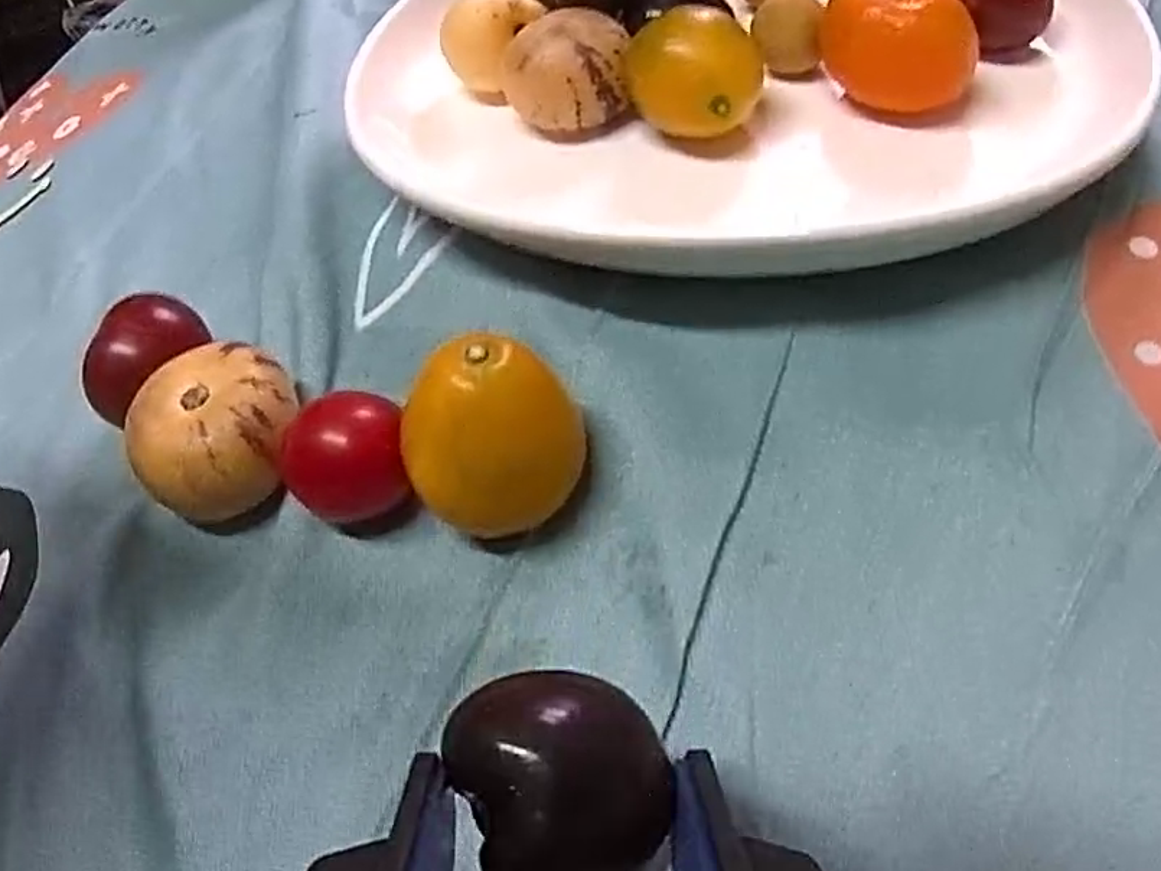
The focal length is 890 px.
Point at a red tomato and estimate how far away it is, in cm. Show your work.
Location: (342, 450)
Edges: (333, 391), (350, 524)
Size in pixels = √((350 - 333)² + (524 - 391)²) = 134 px
True size ≈ 3.0 cm
Distance from the camera = focal length × true size / size in pixels = 890 × 3.0 / 134 = 19.9 cm
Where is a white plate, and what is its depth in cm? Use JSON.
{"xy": [822, 182], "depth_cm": 21.1}
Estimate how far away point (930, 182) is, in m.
0.203
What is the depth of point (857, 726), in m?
0.151
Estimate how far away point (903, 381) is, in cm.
18.0
